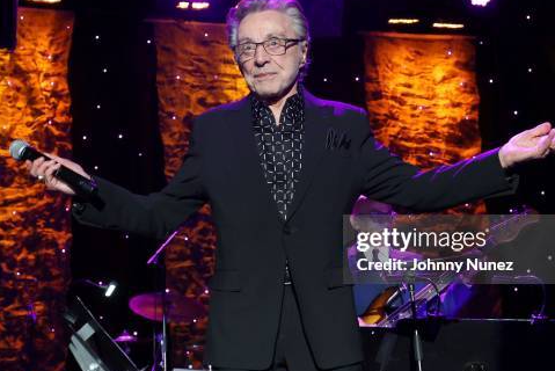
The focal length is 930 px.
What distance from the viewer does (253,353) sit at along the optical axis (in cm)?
228

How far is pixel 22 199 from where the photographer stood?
7769 millimetres

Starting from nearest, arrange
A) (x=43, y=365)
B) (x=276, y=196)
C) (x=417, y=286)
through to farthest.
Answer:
(x=276, y=196), (x=417, y=286), (x=43, y=365)

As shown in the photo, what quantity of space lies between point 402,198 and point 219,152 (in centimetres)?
52

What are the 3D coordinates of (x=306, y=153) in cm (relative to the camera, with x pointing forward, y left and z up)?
(249, -8, 8)

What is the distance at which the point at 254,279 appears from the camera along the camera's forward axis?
234 cm

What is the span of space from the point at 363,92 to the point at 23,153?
20.1 feet

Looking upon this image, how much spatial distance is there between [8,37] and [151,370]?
281 cm

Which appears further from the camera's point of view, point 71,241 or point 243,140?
point 71,241

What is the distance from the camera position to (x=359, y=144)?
259 centimetres

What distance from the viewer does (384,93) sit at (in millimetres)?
8377

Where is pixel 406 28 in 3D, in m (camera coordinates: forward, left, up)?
(8.36, -1.15, 1.41)

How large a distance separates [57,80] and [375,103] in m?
2.78

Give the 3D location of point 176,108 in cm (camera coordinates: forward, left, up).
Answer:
(804, 87, 66)

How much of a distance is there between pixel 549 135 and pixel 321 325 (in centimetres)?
77

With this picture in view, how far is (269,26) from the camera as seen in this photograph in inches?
105

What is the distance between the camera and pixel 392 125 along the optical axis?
329 inches

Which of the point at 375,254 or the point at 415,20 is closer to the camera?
the point at 375,254

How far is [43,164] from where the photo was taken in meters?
2.41

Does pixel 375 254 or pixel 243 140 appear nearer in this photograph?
pixel 243 140

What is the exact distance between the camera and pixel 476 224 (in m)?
8.17

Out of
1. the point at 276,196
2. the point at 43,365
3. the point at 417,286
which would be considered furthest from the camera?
the point at 43,365

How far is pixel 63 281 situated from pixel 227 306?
5.66 meters
